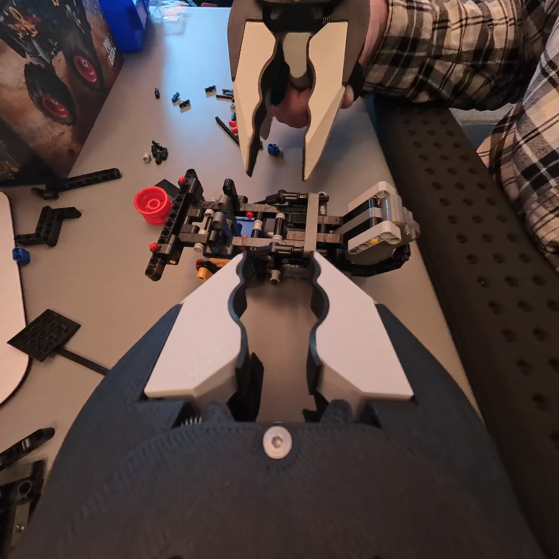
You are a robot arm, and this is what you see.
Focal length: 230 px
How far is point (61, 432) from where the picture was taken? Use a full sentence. From where the picture was taken, point (61, 432) is about 0.156 m away.
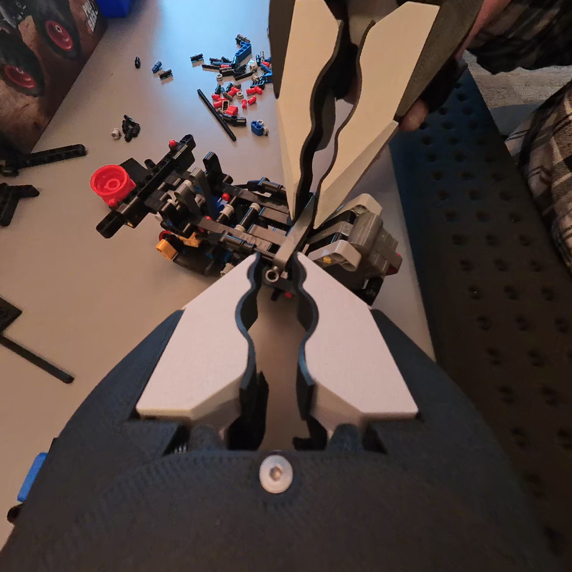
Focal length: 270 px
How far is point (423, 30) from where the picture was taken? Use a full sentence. From where the picture was taken, point (423, 30) is about 0.113 m away.
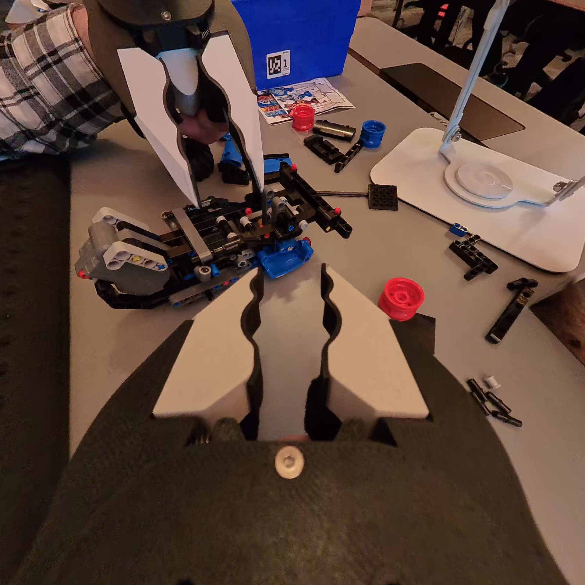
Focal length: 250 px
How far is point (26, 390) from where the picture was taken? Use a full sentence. From where the picture was taken, point (26, 390) is about 0.156 m away.
